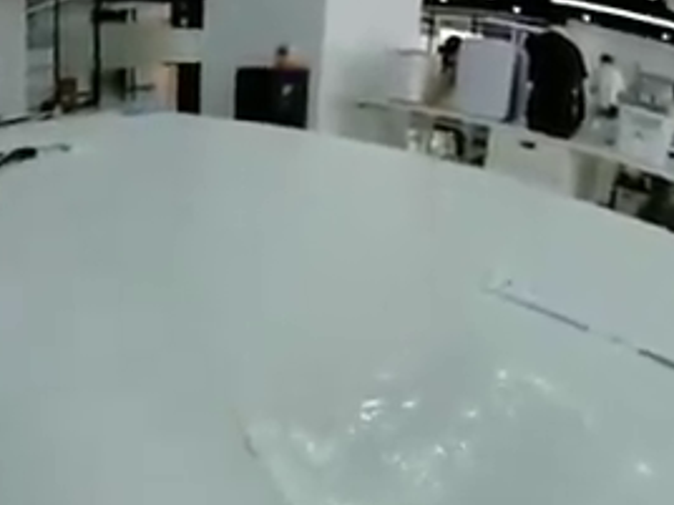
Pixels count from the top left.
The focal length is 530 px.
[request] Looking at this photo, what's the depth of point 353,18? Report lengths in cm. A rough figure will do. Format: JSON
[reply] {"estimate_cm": 266}
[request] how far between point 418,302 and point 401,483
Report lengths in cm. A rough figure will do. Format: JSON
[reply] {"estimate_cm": 24}
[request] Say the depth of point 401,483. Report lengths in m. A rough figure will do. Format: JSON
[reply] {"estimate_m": 0.27}
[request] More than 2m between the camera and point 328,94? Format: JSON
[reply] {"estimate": true}
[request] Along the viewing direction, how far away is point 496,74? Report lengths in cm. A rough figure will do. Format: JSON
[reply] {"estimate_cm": 230}
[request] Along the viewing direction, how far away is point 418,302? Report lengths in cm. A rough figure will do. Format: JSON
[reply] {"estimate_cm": 49}
